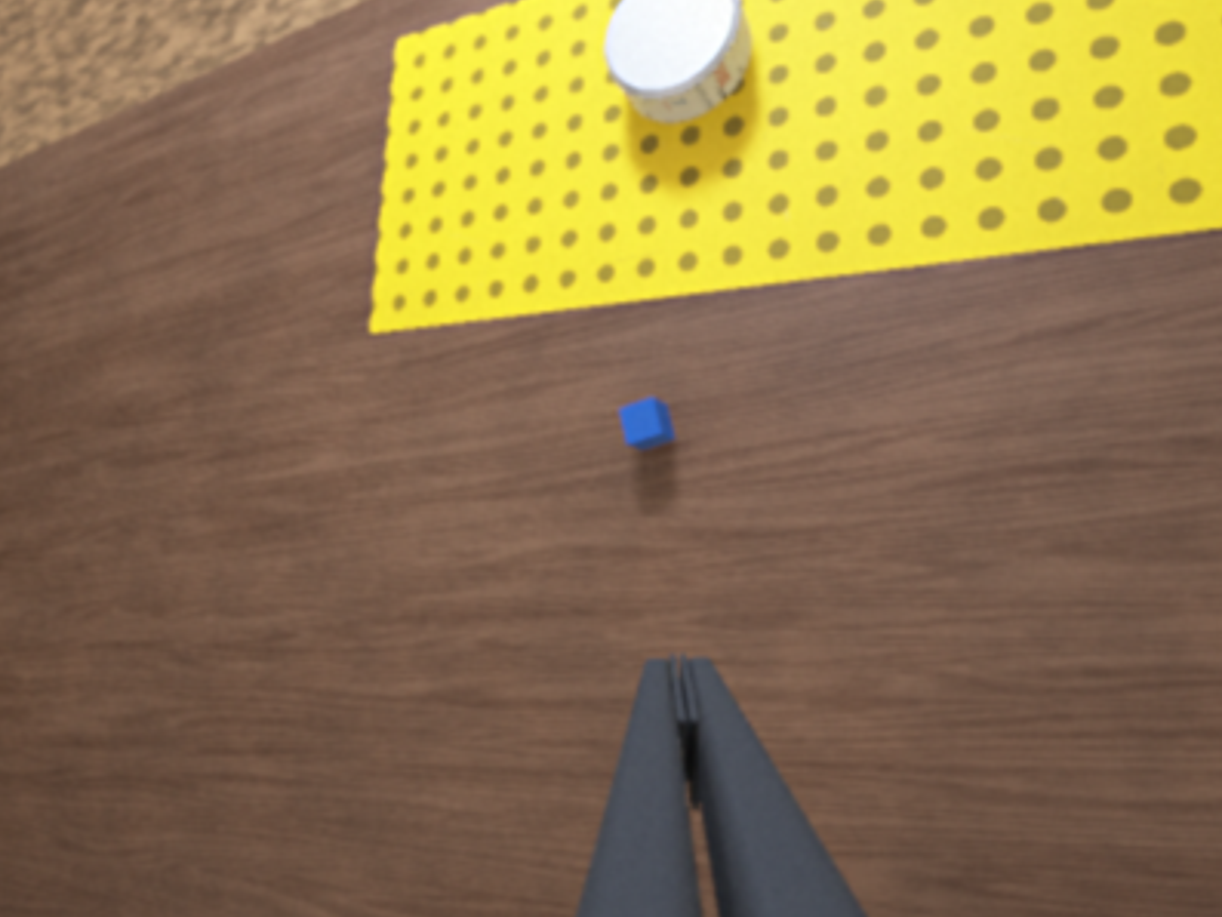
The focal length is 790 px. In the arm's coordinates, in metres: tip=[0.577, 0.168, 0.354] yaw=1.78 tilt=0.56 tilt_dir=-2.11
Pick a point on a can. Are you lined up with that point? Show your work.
Can: pixel (678, 44)
Going straight down, the gripper lands at: (869, 627)
Gap right in the picture: about -0.076 m
Gap up in the picture: about 0.329 m
Picture right, in the arm's axes = (cos(yaw), sin(yaw)) = (cos(1.78), sin(1.78)) = (-0.208, 0.978)
Picture up, in the arm's axes = (-sin(yaw), cos(yaw)) = (-0.978, -0.208)
Move = gap right * picture right + gap up * picture up = -0.076 * (-0.208, 0.978) + 0.329 * (-0.978, -0.208) = (-0.306, -0.143) m
New position = tip + move = (0.577, 0.168) + (-0.306, -0.143) = (0.271, 0.025) m
Length of the move = sqrt((-0.306)^2 + (-0.143)^2) = 0.338 m
Lined up (within 0.02 m)? 0.338 >= 0.02, so no
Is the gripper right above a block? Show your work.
Block: pixel (647, 423)
Going straight down, the gripper lands at: (869, 627)
Gap right in the picture: about -0.107 m
Gap up in the picture: about 0.112 m
Picture right, in the arm's axes = (cos(yaw), sin(yaw)) = (cos(1.78), sin(1.78)) = (-0.208, 0.978)
Picture up, in the arm's axes = (-sin(yaw), cos(yaw)) = (-0.978, -0.208)
Move = gap right * picture right + gap up * picture up = -0.107 * (-0.208, 0.978) + 0.112 * (-0.978, -0.208) = (-0.087, -0.128) m
New position = tip + move = (0.577, 0.168) + (-0.087, -0.128) = (0.490, 0.040) m
Length of the move = sqrt((-0.087)^2 + (-0.128)^2) = 0.155 m
Lined up (within 0.02 m)? 0.155 >= 0.02, so no
